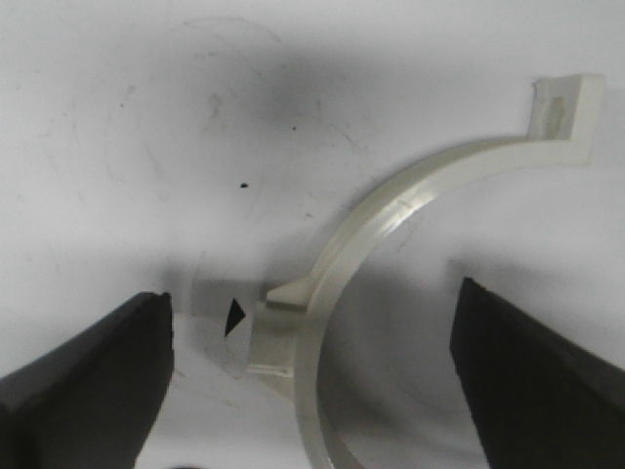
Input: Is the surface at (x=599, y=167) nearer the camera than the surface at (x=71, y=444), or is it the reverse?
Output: The surface at (x=71, y=444).
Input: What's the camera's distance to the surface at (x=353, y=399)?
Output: 14 cm.
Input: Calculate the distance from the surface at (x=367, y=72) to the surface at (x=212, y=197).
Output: 5 cm.
